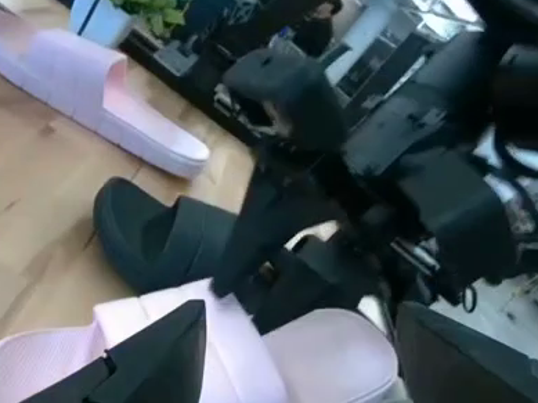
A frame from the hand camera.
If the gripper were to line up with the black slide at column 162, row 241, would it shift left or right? Left.
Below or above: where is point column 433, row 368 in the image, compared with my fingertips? Below.
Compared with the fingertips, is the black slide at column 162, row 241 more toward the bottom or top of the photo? Top.
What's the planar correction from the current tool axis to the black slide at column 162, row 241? Left by 8.7 cm and down by 6.2 cm.
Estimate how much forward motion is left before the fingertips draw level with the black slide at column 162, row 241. 22.4 cm.
